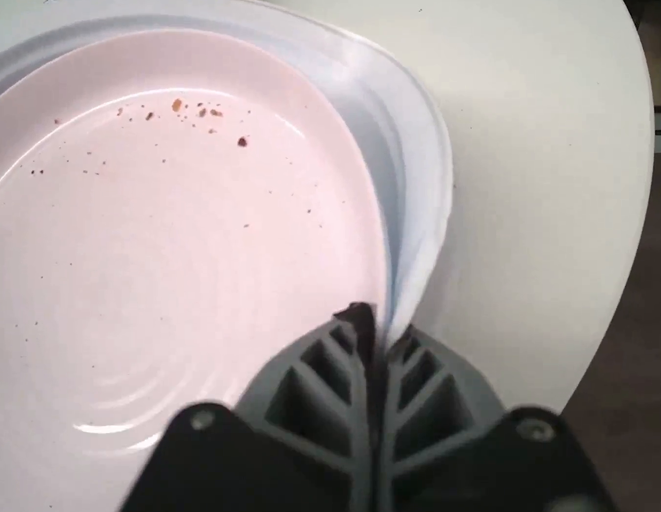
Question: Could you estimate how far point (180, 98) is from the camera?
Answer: I'd estimate 16.9 centimeters.

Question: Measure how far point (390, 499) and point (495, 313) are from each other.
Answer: Around 15.0 centimeters, point to point.

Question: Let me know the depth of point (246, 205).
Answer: Looks like 15.3 centimeters.

